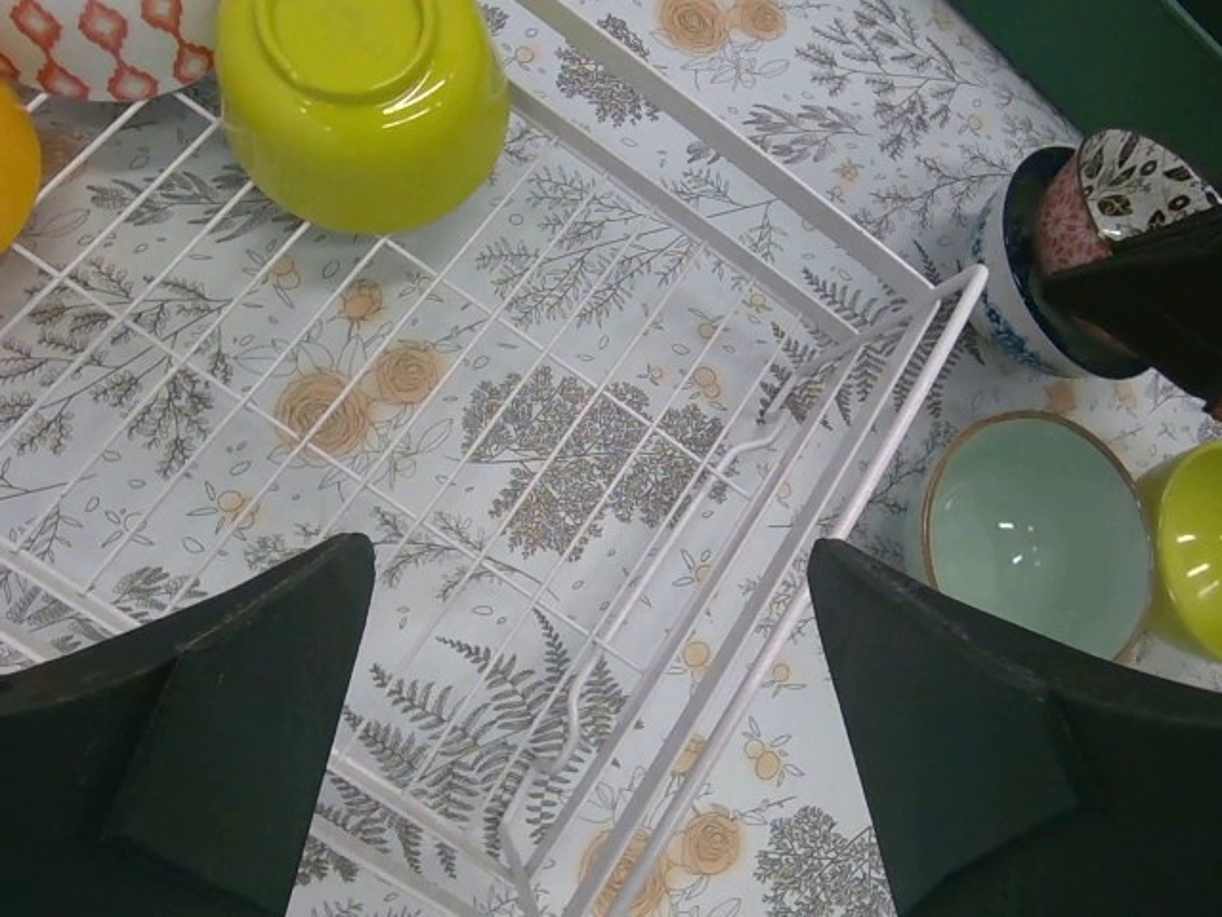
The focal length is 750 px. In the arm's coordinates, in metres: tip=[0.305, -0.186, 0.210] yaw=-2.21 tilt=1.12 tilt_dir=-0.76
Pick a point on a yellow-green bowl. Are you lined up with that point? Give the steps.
Yellow-green bowl: at (361, 96)
Where the gripper would land if it went straight down: (484, 598)
Offset right in the picture ≈ -0.060 m
Offset up in the picture ≈ 0.159 m
Picture right, in the arm's axes = (cos(yaw), sin(yaw)) = (cos(-2.21), sin(-2.21)) = (-0.597, -0.803)
Picture up, in the arm's axes = (-sin(yaw), cos(yaw)) = (0.803, -0.597)
Move = offset right · picture right + offset up · picture up = -0.060 · (-0.597, -0.803) + 0.159 · (0.803, -0.597) = (0.163, -0.047) m
Target = tip + move = (0.305, -0.186) + (0.163, -0.047) = (0.468, -0.233) m
Length of the move = √(0.163² + (-0.047)²) = 0.170 m
Lined up (within 0.02 m)? 0.170 ≥ 0.02, so no
